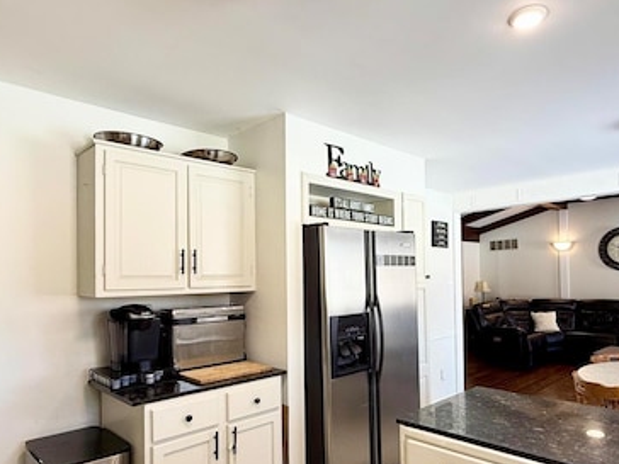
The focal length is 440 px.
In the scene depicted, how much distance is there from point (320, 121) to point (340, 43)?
100cm

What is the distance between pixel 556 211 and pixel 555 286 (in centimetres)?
149

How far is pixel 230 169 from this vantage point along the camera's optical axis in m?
2.95

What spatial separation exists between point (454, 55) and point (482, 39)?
0.53 ft

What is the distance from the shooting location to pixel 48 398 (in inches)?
98.3

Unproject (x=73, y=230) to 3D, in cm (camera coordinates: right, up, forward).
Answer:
(-132, -1, 269)

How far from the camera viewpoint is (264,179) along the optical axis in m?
3.03

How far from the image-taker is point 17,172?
2.56m

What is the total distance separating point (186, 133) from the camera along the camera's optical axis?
10.6ft

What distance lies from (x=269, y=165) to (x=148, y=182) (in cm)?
76

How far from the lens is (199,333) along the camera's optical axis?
284 cm

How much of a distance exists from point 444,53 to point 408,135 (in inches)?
48.1

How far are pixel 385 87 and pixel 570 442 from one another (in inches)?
76.9

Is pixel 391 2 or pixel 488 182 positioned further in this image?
pixel 488 182

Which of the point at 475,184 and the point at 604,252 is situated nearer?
the point at 475,184

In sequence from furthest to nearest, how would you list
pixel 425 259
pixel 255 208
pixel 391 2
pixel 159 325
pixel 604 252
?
pixel 604 252, pixel 425 259, pixel 255 208, pixel 159 325, pixel 391 2

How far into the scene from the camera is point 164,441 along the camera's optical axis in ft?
7.11

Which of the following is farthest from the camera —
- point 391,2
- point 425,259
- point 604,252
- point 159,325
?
point 604,252

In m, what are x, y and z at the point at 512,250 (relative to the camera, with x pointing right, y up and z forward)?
(4.39, -0.42, 9.07)

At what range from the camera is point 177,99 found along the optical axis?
2732mm

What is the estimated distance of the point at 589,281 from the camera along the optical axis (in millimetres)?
7818

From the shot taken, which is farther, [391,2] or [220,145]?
[220,145]

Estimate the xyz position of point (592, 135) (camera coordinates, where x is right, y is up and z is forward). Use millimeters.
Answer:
(2170, 731, 3234)
